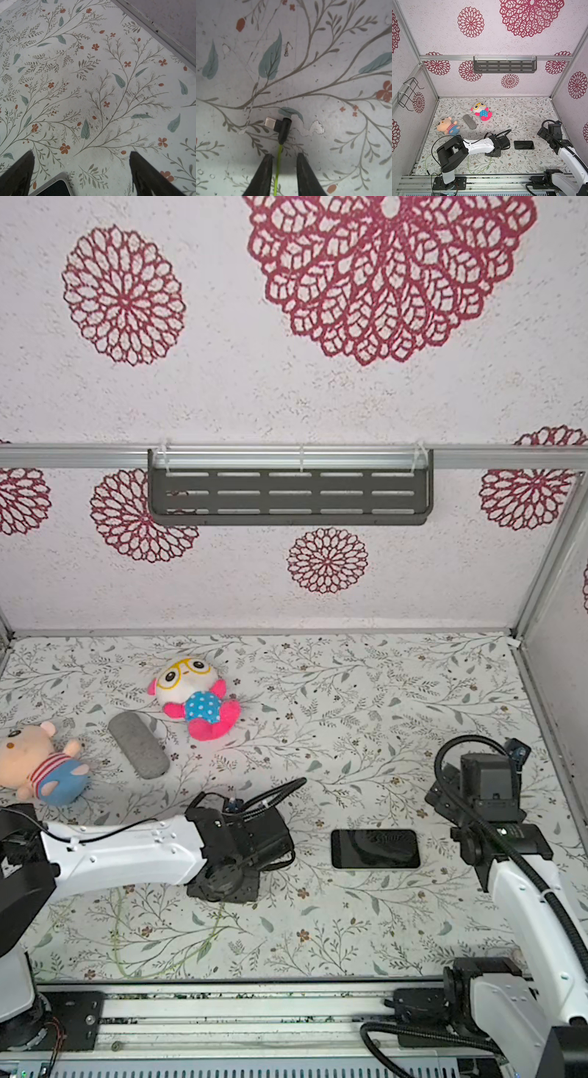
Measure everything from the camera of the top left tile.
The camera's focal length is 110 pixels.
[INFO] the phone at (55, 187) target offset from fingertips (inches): left by 1.9, then down by 5.0, then forward by 1.6
